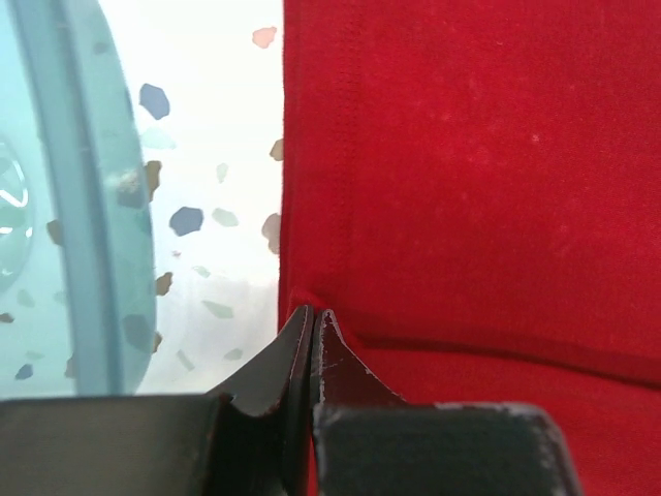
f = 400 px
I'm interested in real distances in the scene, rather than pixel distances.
| point (x=91, y=188) / point (x=329, y=111) distance | 11 centimetres. |
| straight-line distance point (x=349, y=127) to point (x=489, y=84) | 6 centimetres. |
| range to point (x=91, y=188) | 18 centimetres. |
| point (x=329, y=111) depth (from camera) | 16 centimetres. |
| real distance point (x=335, y=36) to point (x=614, y=236) | 13 centimetres. |
